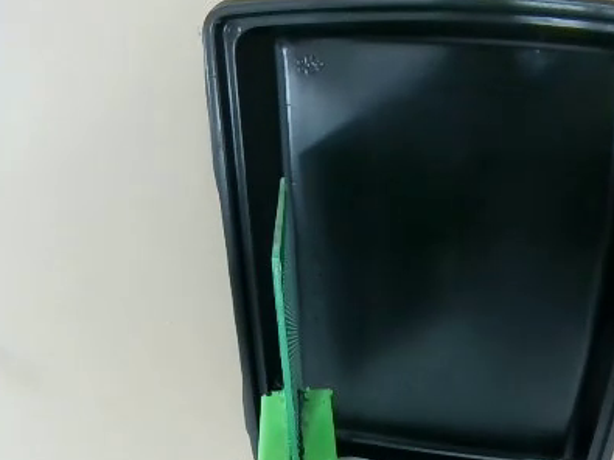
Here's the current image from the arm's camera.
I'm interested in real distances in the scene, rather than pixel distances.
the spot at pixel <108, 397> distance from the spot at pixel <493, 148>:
0.226 m
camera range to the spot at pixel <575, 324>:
0.184 m
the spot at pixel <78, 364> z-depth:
0.275 m
